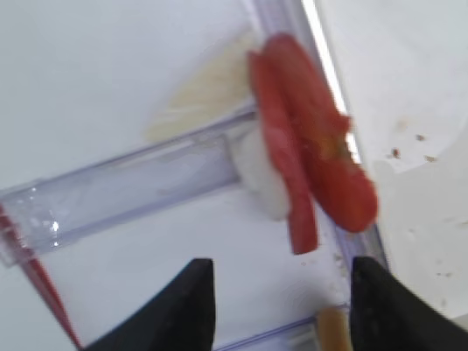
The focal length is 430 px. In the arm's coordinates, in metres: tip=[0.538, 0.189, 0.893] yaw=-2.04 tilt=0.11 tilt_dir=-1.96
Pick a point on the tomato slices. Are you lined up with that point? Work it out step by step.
Tomato slices: at (310, 179)
Going straight down, the gripper lands at: (264, 199)
Error right in the image ~ 0.021 m
Error up in the image ~ 0.008 m
Image right, in the arm's axes = (cos(yaw), sin(yaw)) = (cos(-2.04), sin(-2.04)) = (-0.452, -0.892)
Image up, in the arm's axes = (-sin(yaw), cos(yaw)) = (0.892, -0.452)
Move = error right * image right + error up * image up = 0.021 * (-0.452, -0.892) + 0.008 * (0.892, -0.452) = (-0.002, -0.022) m
New position = tip + move = (0.538, 0.189) + (-0.002, -0.022) = (0.536, 0.167) m
Distance to move = sqrt((-0.002)**2 + (-0.022)**2) = 0.022 m
Lined up (within 0.02 m)? 0.022 >= 0.02, so no
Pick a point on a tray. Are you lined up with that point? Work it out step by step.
Tray: at (411, 114)
Going straight down, the gripper lands at: (264, 199)
Error right in the image ~ 0.081 m
Error up in the image ~ 0.025 m
Image right, in the arm's axes = (cos(yaw), sin(yaw)) = (cos(-2.04), sin(-2.04)) = (-0.452, -0.892)
Image up, in the arm's axes = (-sin(yaw), cos(yaw)) = (0.892, -0.452)
Move = error right * image right + error up * image up = 0.081 * (-0.452, -0.892) + 0.025 * (0.892, -0.452) = (-0.014, -0.084) m
New position = tip + move = (0.538, 0.189) + (-0.014, -0.084) = (0.524, 0.105) m
Distance to move = sqrt((-0.014)**2 + (-0.084)**2) = 0.085 m
Lined up (within 0.02 m)? 0.085 >= 0.02, so no
